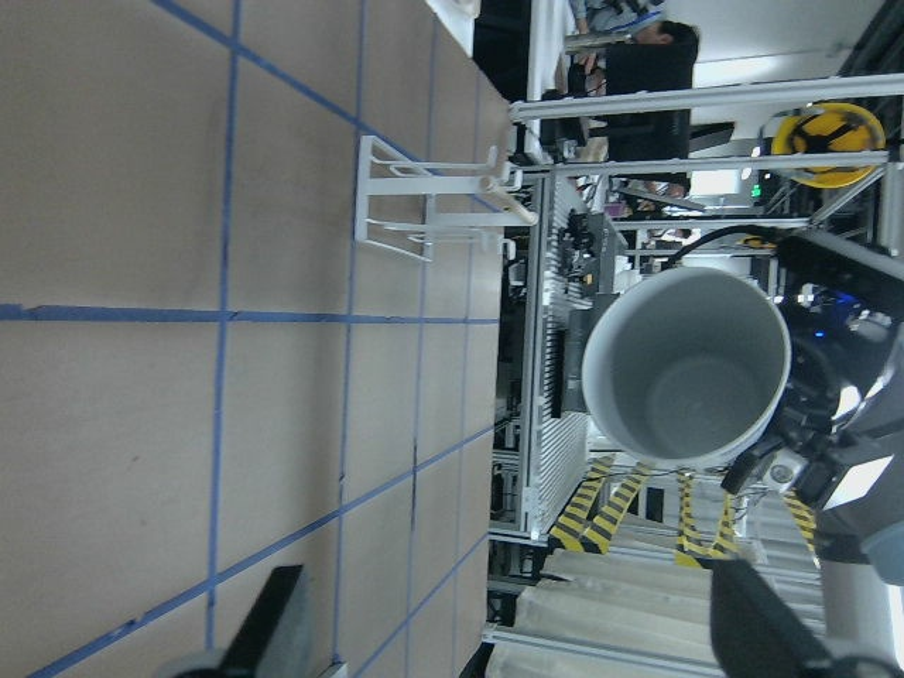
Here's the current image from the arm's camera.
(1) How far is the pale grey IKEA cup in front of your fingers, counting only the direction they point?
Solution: I'd say 22.1 cm.
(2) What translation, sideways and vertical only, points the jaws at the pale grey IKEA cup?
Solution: Slide 11.8 cm to the right and 1.8 cm up.
